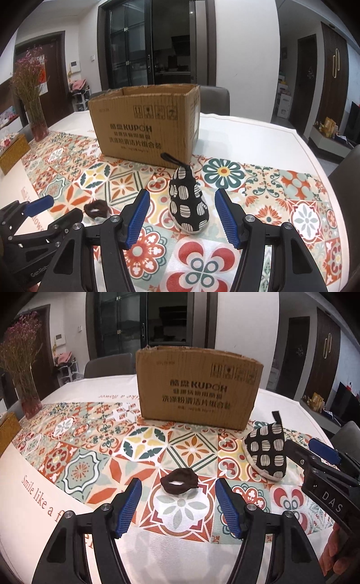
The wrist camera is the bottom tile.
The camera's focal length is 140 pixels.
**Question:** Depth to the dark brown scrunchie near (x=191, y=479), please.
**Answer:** 18.5 centimetres

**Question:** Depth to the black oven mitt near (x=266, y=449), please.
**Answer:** 18.8 centimetres

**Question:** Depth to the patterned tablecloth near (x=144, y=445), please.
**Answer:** 25.0 centimetres

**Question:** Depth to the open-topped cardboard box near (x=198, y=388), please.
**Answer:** 23.5 centimetres

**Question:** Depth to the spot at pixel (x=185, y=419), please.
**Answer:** 28.7 centimetres

